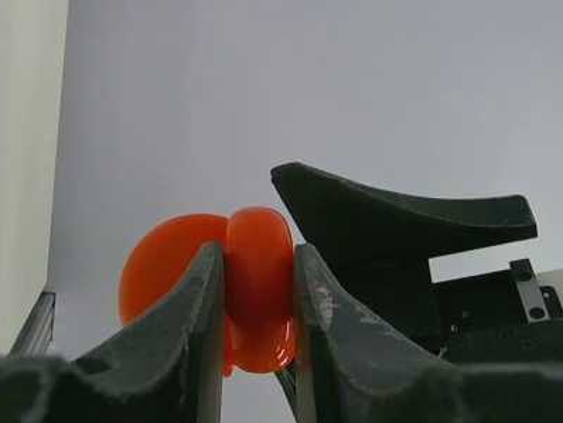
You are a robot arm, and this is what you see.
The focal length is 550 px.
Seen from the camera, which is farther off, the point at 453,242 or the point at 474,78? Reply in plain English.
Answer: Measured from the camera, the farther of the point at 453,242 and the point at 474,78 is the point at 474,78.
At what distance from the camera does the point at 553,225 appear? Reply in plain English.
Answer: The point at 553,225 lies at roughly 96 centimeters from the camera.
Is the point at 183,204 or the point at 358,294 the nearer one? Reply in plain English.
Answer: Of the two, the point at 183,204 and the point at 358,294, the one nearest the camera is the point at 358,294.
In this photo, does the point at 505,234 lie less than 62 centimeters from the point the shot was taken from?
Answer: Yes
depth from camera for the point at 560,137
Reply in plain English.
Answer: From the lens, the point at 560,137 is about 92 centimeters away.
Taking depth into account, what's the distance between the point at 474,78 and the point at 560,137? Reply in plain English.
Answer: The estimated distance from the point at 560,137 to the point at 474,78 is 19 centimeters.
